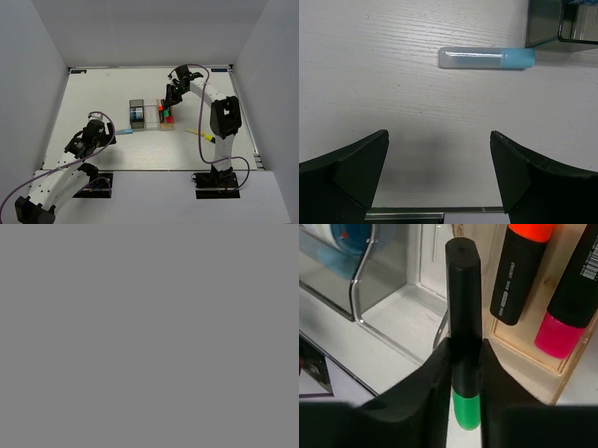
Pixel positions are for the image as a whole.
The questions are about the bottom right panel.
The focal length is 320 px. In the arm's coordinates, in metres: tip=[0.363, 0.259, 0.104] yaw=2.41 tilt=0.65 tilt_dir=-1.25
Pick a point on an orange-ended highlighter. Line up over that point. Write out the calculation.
Orange-ended highlighter: at (523, 254)
Spot straight below the gripper: (467, 344)
Error right in the image ≈ -0.008 m (measured parallel to the ground, though from here the point appears right of the landing spot)
Error up in the image ≈ 0.017 m
Image right, in the arm's axes = (cos(yaw), sin(yaw)) = (cos(2.41), sin(2.41)) = (-0.744, 0.668)
Image up, in the arm's axes = (-sin(yaw), cos(yaw)) = (-0.668, -0.744)
Move = error right · image right + error up · image up = -0.008 · (-0.744, 0.668) + 0.017 · (-0.668, -0.744) = (-0.005, -0.018) m
Goal = tip + move = (0.363, 0.259) + (-0.005, -0.018) = (0.358, 0.241) m
Distance to move = √((-0.005)² + (-0.018)²) = 0.019 m
Lined up before moving (within 0.02 m)? 0.019 < 0.02, so yes
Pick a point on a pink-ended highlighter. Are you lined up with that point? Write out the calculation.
Pink-ended highlighter: at (580, 291)
Spot straight below the gripper: (467, 344)
Error right in the image ≈ 0.028 m
Error up in the image ≈ 0.003 m
Image right, in the arm's axes = (cos(yaw), sin(yaw)) = (cos(2.41), sin(2.41)) = (-0.744, 0.668)
Image up, in the arm's axes = (-sin(yaw), cos(yaw)) = (-0.668, -0.744)
Move = error right · image right + error up · image up = 0.028 · (-0.744, 0.668) + 0.003 · (-0.668, -0.744) = (-0.023, 0.016) m
Goal = tip + move = (0.363, 0.259) + (-0.023, 0.016) = (0.340, 0.275) m
Distance to move = √((-0.023)² + 0.016²) = 0.028 m
Lined up (within 0.02 m)? 0.028 ≥ 0.02, so no
